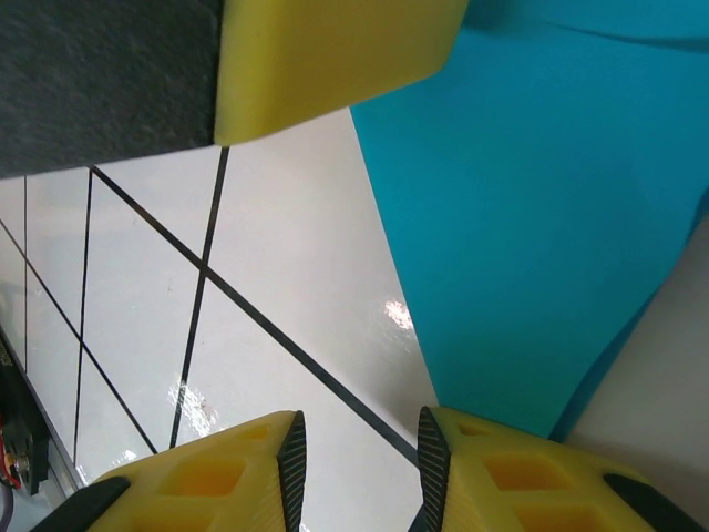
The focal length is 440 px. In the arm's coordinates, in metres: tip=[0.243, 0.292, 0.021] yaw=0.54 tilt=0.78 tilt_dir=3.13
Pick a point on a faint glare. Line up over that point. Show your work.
Faint glare: pixel (397, 310)
Where the gripper would land: (396, 413)
Offset right in the image: about 0.001 m
Offset up in the image: about 0.025 m
Image right, in the arm's axes = (cos(yaw), sin(yaw)) = (cos(0.54), sin(0.54)) = (0.858, 0.514)
Image up, in the arm's axes = (-sin(yaw), cos(yaw)) = (-0.514, 0.858)
Move = offset right * image right + offset up * image up = 0.001 * (0.858, 0.514) + 0.025 * (-0.514, 0.858) = (-0.012, 0.022) m
Target = tip + move = (0.243, 0.292) + (-0.012, 0.022) = (0.231, 0.314) m
Length of the move = sqrt((-0.012)^2 + 0.022^2) = 0.025 m
Lined up before moving (within 0.02 m)? 0.025 >= 0.02, so no
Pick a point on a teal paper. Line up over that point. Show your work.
Teal paper: pixel (540, 172)
Where the gripper would land: (396, 413)
Offset right in the image: about 0.032 m
Offset up in the image: about 0.052 m
Image right, in the arm's axes = (cos(yaw), sin(yaw)) = (cos(0.54), sin(0.54)) = (0.858, 0.514)
Image up, in the arm's axes = (-sin(yaw), cos(yaw)) = (-0.514, 0.858)
Move = offset right * image right + offset up * image up = 0.032 * (0.858, 0.514) + 0.052 * (-0.514, 0.858) = (0.001, 0.061) m
Target = tip + move = (0.243, 0.292) + (0.001, 0.061) = (0.244, 0.353) m
Length of the move = sqrt(0.001^2 + 0.061^2) = 0.061 m
Lined up before moving (within 0.02 m)? 0.061 >= 0.02, so no
